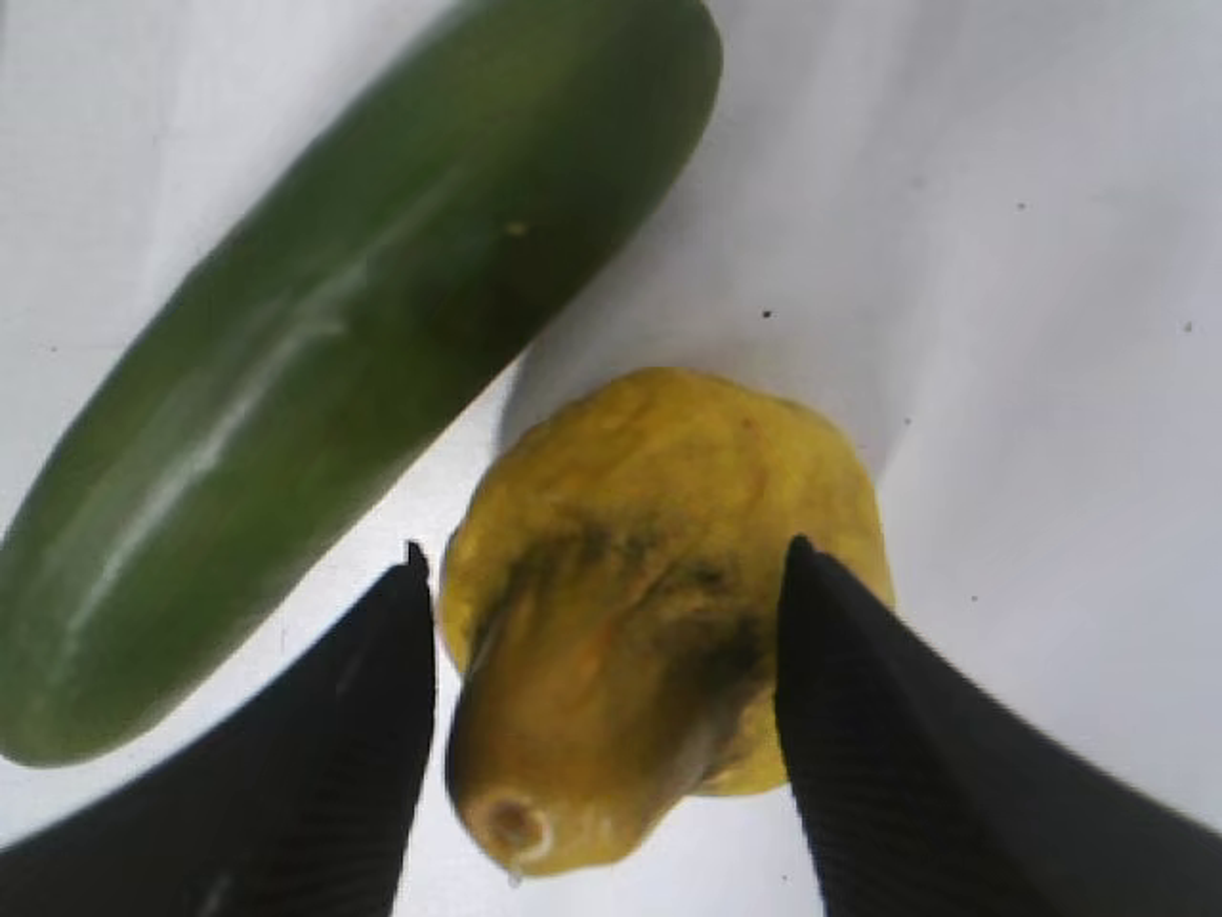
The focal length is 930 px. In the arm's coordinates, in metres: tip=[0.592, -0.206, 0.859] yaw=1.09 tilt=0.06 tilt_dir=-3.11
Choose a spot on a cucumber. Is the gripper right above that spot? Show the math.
Cucumber: pixel (485, 176)
Going straight down, the gripper lands at: (606, 620)
Offset right in the image ≈ -0.015 m
Offset up in the image ≈ 0.053 m
Image right, in the arm's axes = (cos(yaw), sin(yaw)) = (cos(1.09), sin(1.09)) = (0.462, 0.887)
Image up, in the arm's axes = (-sin(yaw), cos(yaw)) = (-0.887, 0.462)
Move = offset right × image right + offset up × image up = -0.015 × (0.462, 0.887) + 0.053 × (-0.887, 0.462) = (-0.054, 0.011) m
Target = tip + move = (0.592, -0.206) + (-0.054, 0.011) = (0.538, -0.195) m
Length of the move = √((-0.054)² + 0.011²) = 0.055 m
Lined up (within 0.02 m)? 0.055 ≥ 0.02, so no
